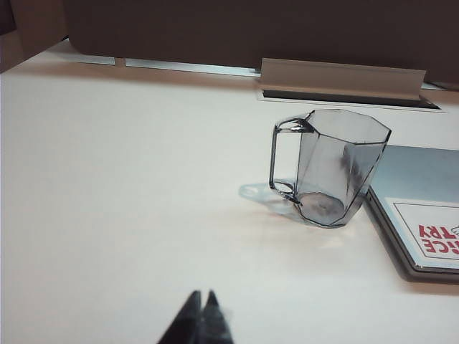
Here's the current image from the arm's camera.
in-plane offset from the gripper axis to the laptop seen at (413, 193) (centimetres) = right: 20.5, down: 11.7
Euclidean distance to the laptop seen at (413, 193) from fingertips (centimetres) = 34.1
